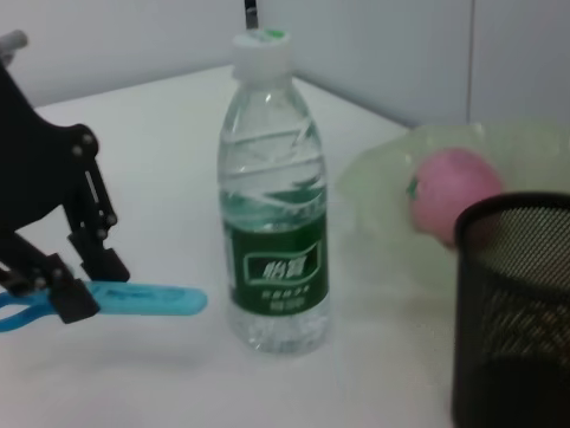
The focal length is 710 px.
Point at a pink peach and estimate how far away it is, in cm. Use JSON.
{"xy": [452, 193], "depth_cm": 47.5}
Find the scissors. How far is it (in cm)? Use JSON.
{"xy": [142, 302], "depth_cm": 35.9}
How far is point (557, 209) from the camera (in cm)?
34.2
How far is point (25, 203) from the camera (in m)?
0.314
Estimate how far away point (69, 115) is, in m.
0.819
